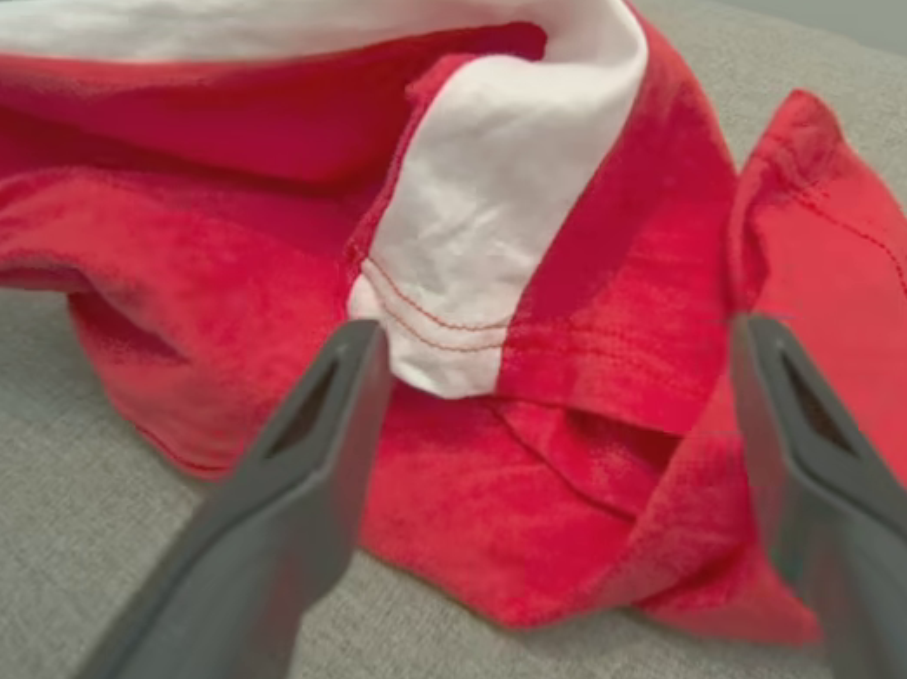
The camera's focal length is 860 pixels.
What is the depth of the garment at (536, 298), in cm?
18.4
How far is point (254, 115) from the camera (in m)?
0.194
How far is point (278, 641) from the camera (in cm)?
7.5
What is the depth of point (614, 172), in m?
0.180
